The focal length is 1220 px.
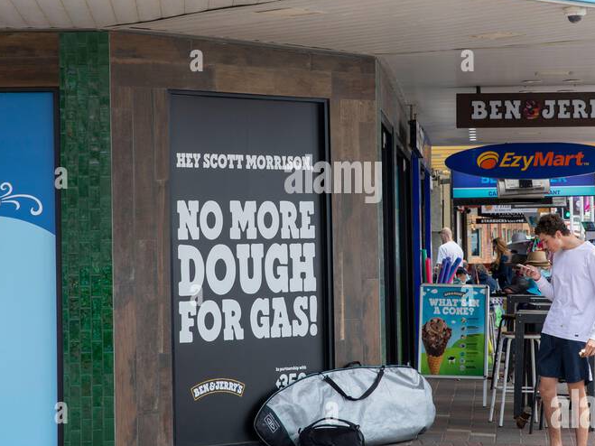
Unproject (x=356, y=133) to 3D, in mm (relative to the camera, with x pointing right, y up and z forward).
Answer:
(471, 720, 9747)

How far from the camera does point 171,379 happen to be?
8.78m

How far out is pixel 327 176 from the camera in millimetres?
9629

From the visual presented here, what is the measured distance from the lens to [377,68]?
10.2 meters

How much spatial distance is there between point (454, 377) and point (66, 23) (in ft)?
23.0

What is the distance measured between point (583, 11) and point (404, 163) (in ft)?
19.7

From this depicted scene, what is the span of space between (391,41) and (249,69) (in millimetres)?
1174

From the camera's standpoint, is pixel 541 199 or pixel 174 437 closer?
pixel 174 437

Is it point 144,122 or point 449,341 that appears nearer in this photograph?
point 144,122

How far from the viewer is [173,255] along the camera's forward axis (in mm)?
8874

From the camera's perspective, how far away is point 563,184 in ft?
73.5

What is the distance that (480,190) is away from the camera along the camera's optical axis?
69.4ft

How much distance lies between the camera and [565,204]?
26.3m

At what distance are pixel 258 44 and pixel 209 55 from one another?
0.47 meters

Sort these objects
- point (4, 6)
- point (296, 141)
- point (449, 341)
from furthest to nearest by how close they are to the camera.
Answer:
point (449, 341) → point (296, 141) → point (4, 6)

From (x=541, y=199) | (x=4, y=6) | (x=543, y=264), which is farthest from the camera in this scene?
(x=541, y=199)

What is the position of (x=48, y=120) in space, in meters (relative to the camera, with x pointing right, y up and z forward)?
(-1.77, 0.73, 8.71)

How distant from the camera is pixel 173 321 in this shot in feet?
29.1

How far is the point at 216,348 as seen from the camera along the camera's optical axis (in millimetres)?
9062

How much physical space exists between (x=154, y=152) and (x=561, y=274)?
301 cm

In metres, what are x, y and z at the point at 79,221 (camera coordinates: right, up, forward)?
(-1.52, 0.01, 8.59)

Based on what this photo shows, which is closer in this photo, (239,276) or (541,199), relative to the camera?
(239,276)

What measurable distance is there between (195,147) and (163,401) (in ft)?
6.09
